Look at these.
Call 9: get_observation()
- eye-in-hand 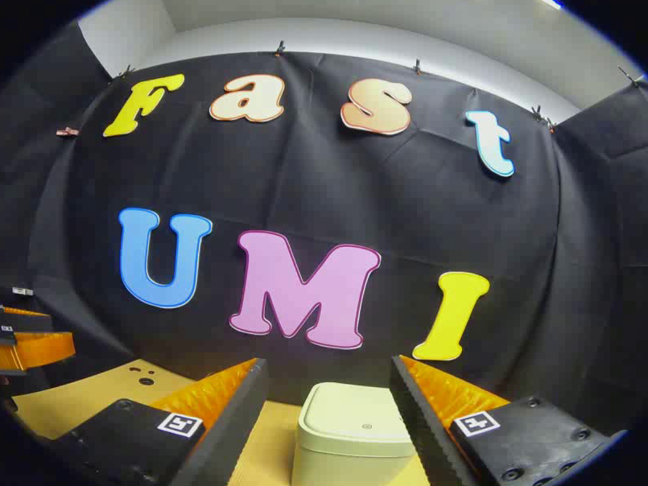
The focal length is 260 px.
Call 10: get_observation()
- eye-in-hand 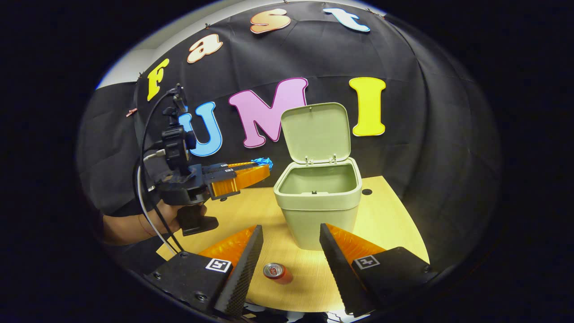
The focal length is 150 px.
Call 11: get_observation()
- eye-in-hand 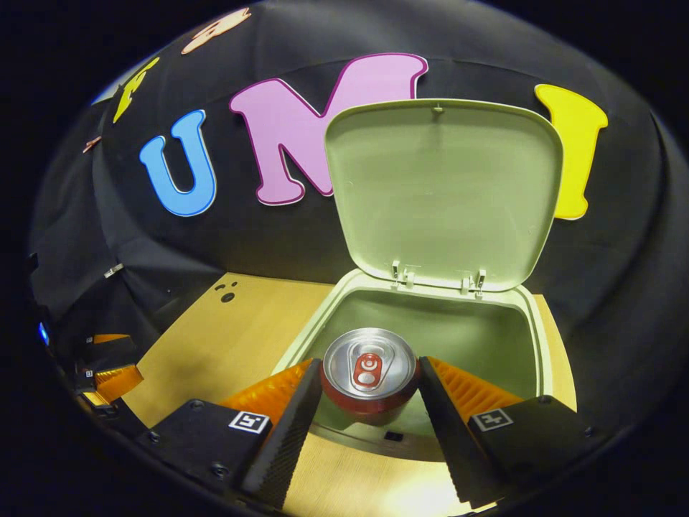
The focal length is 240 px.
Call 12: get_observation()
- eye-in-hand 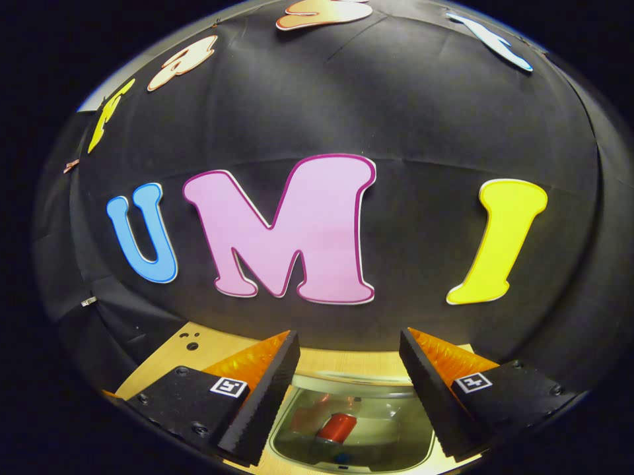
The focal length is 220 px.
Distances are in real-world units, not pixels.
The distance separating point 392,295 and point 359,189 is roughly 22.8 centimeters.
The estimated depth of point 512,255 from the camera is 26.8 centimeters.
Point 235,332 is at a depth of 60.9 centimeters.
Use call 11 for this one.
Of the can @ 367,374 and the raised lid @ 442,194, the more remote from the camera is the raised lid.
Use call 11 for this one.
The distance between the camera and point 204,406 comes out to 6.3 centimeters.
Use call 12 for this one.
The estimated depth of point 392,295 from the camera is 36.4 centimeters.
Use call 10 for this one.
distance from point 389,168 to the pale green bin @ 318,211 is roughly 59.9 centimeters
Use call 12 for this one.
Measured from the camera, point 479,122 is 20.4 centimeters away.
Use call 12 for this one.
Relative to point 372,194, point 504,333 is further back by 8.6 centimeters.
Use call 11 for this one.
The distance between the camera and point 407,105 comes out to 12.7 centimeters.
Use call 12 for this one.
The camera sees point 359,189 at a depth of 29.0 centimeters.
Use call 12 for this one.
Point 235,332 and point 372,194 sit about 63.5 centimeters from each other.
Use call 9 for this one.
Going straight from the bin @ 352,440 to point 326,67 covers 97.9 centimeters.
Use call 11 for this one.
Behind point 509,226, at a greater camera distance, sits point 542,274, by 24.6 centimeters.
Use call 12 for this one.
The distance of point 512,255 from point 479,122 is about 27.3 centimeters.
